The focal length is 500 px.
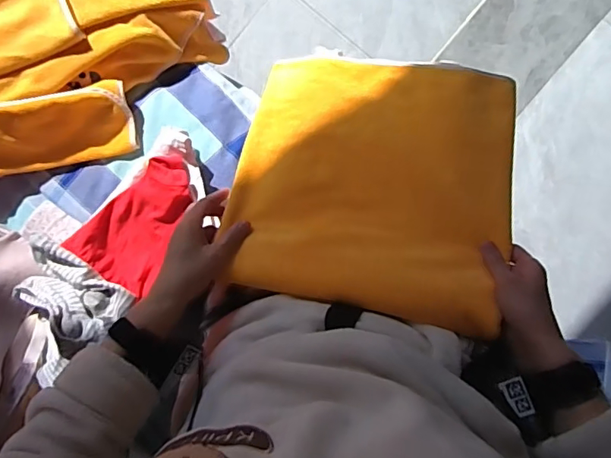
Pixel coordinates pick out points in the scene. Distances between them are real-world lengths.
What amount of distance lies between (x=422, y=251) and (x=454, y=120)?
16.8 centimetres

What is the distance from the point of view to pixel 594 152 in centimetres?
114.6

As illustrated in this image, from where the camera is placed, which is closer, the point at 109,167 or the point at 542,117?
the point at 109,167

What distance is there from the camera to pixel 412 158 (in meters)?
0.597

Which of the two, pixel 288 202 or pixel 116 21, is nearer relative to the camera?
pixel 288 202

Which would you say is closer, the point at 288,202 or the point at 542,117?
the point at 288,202

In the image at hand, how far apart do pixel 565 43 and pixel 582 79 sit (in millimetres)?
95

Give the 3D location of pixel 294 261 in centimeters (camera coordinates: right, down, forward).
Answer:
(-1.2, 3.8, 57.6)

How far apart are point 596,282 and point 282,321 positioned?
0.941m

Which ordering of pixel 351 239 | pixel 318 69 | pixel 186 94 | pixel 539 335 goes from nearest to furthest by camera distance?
1. pixel 539 335
2. pixel 351 239
3. pixel 318 69
4. pixel 186 94

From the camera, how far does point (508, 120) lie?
2.016ft

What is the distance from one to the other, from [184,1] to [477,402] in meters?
0.661

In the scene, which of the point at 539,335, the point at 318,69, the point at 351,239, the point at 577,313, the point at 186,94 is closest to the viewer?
the point at 539,335

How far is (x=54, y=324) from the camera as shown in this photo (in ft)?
2.016

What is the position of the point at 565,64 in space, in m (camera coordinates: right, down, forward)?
(0.608, -0.386, 1.161)

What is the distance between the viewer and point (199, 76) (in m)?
0.762

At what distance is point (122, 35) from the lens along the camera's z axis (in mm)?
700

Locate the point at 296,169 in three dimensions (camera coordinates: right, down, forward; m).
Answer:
(-0.011, -0.074, 0.621)

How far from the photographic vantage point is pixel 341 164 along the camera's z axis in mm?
616

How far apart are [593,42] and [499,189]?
820mm

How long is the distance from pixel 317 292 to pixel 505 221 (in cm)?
23.4

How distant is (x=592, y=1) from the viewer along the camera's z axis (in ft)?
3.801

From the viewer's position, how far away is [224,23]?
1.212m
